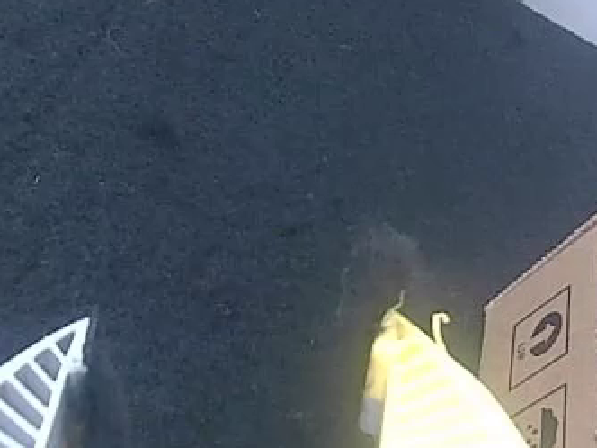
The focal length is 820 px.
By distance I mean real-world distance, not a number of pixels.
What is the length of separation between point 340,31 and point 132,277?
14.3cm

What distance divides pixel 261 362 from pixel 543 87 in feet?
0.63

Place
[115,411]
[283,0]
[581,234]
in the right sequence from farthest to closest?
[283,0] > [581,234] > [115,411]

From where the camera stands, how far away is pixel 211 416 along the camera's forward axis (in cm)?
19.8

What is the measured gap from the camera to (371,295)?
244 mm

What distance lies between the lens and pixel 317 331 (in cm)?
22.7

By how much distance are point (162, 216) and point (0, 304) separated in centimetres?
5.4

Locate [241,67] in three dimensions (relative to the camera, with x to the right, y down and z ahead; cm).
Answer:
(-1.9, -5.3, 27.5)

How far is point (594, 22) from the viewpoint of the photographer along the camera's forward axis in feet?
5.14

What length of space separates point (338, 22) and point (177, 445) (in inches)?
7.13

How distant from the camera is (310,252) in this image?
0.795 ft

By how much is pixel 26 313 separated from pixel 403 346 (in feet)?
0.33

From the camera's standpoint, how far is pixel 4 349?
7.21 inches

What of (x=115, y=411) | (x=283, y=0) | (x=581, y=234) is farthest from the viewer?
(x=283, y=0)

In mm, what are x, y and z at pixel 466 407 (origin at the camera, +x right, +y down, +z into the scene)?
(23, 25, 115)

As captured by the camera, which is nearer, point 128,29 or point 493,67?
point 128,29

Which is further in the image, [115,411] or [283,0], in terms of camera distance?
[283,0]

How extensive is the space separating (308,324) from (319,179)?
0.05m

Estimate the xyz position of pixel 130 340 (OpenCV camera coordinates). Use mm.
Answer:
(-42, 29, 200)

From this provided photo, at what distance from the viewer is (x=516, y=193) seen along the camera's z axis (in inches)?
11.80

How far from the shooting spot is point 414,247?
0.26m

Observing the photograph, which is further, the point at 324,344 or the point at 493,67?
the point at 493,67

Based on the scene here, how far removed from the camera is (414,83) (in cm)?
31.0
